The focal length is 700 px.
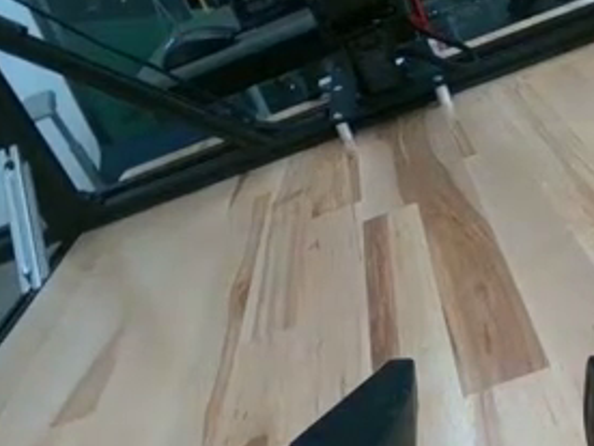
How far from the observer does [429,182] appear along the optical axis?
1.803 feet

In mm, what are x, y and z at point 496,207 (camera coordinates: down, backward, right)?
(-11, -463, 136)

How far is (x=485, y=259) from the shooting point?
414 millimetres

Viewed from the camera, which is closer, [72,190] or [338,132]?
[338,132]

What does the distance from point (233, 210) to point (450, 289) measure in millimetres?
317

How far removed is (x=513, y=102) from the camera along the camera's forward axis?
625 millimetres

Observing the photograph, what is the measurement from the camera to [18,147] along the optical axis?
0.767 metres

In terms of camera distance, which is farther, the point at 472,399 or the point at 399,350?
the point at 399,350

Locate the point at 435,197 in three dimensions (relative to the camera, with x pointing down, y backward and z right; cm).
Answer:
(-2.0, -52.0, 10.6)

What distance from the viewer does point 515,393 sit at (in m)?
0.303

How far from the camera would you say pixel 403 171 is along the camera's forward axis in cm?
58.9

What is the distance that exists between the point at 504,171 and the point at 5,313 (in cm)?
46.5

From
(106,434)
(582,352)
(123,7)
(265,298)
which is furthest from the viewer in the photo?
(123,7)

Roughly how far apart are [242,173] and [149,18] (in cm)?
208.3

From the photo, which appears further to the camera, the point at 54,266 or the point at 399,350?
the point at 54,266

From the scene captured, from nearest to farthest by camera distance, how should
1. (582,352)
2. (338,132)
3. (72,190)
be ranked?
1. (582,352)
2. (338,132)
3. (72,190)

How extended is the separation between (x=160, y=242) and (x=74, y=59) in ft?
0.649

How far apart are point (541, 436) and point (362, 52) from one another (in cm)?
50.3

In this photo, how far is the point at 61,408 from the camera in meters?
0.481

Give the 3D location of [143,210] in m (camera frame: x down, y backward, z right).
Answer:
(-0.012, -0.796, -0.158)

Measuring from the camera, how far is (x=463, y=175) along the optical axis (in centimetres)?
53.0

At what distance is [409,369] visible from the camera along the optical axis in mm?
98

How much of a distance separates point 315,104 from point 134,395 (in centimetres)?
45.4
